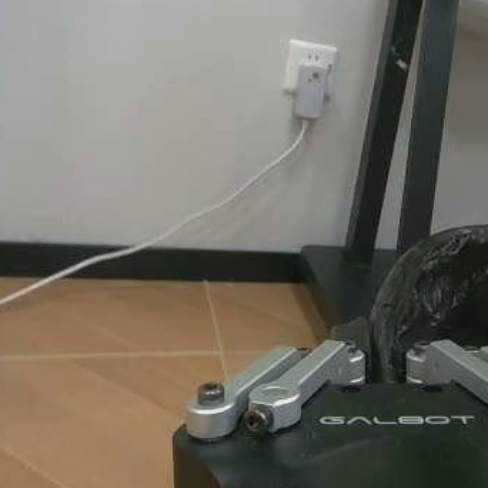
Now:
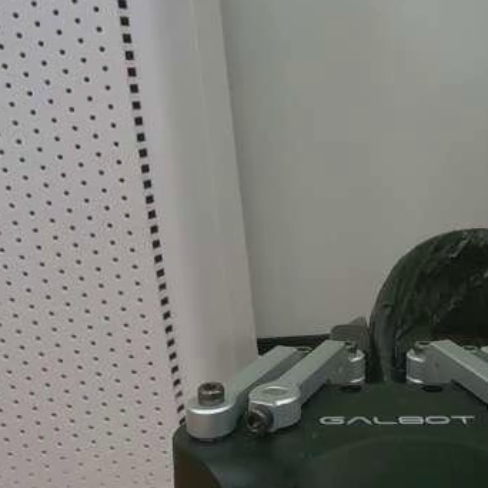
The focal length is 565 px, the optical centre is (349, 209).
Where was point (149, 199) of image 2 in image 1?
out of view
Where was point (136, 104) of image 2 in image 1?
out of view
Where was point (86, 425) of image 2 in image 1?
out of view
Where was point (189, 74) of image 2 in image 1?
out of view
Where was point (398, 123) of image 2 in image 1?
[109, 6]
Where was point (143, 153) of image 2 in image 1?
out of view
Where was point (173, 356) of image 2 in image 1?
out of view
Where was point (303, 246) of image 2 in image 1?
out of view
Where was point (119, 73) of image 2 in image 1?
out of view
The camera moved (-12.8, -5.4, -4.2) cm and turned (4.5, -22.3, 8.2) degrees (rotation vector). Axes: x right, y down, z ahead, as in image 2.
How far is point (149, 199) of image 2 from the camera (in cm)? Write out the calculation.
Same point in image 1: out of view, so can't triangulate
Depth ≈ 51.1 cm
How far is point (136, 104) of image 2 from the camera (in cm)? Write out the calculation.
Same point in image 1: out of view, so can't triangulate
Depth ≈ 49.1 cm
